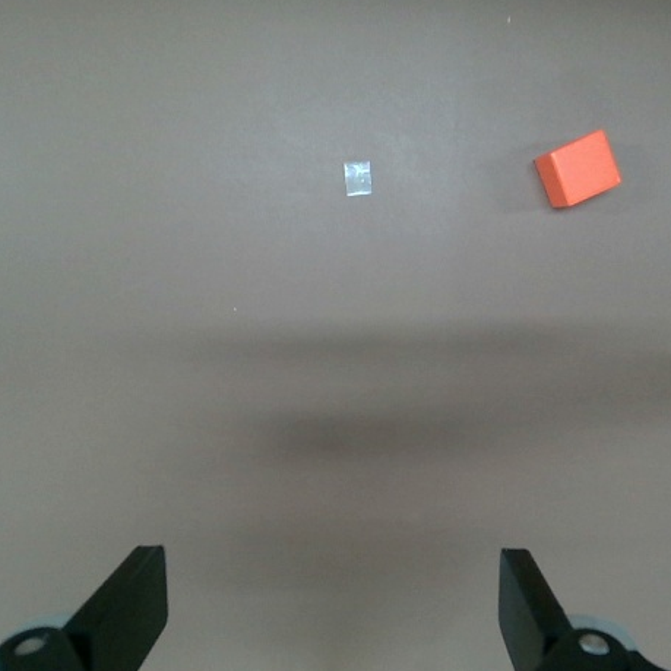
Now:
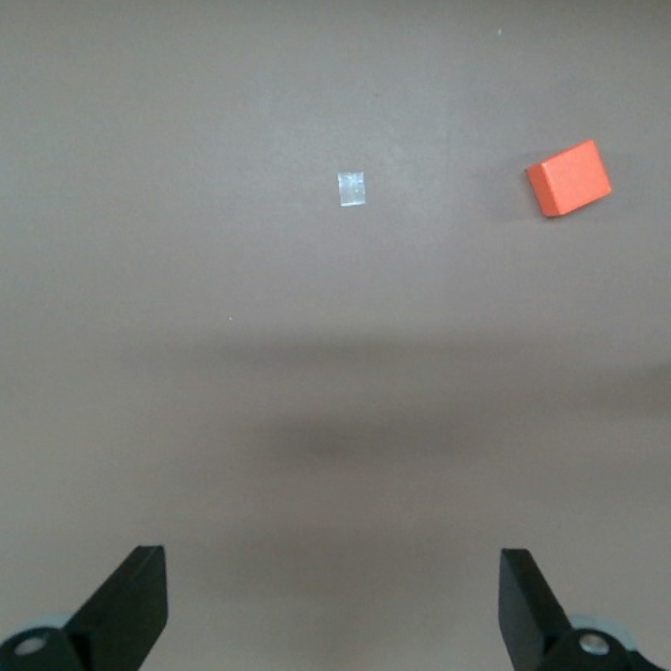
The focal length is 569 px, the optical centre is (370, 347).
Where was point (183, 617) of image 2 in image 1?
[186, 609]
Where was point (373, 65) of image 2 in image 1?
[380, 52]
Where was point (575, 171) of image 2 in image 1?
[584, 162]
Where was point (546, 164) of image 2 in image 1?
[554, 154]
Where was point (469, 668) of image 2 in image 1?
[472, 662]
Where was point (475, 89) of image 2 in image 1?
[484, 78]
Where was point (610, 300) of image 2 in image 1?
[617, 293]
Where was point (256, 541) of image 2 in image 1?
[259, 533]
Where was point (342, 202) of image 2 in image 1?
[348, 192]
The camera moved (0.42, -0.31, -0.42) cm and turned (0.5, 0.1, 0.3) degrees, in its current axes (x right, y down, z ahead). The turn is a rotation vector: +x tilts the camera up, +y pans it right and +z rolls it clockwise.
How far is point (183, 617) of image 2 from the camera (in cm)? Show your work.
Match in image 1: (186, 609)
Lens distortion: small
Without the rotation = (186, 609) rotated by (-0.5, -0.1, -0.3) degrees = (186, 616)
Disparity in x = 186 - 183 = 3 px, too small to triangulate
Estimated depth ~ 62.5 cm
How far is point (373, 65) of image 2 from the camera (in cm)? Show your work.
Match in image 1: (380, 52)
Lens distortion: small
Without the rotation = (380, 52) rotated by (-0.5, -0.1, -0.3) degrees = (377, 58)
Disparity in y = 58 - 65 = -7 px, too small to triangulate
Estimated depth ~ 51.7 cm
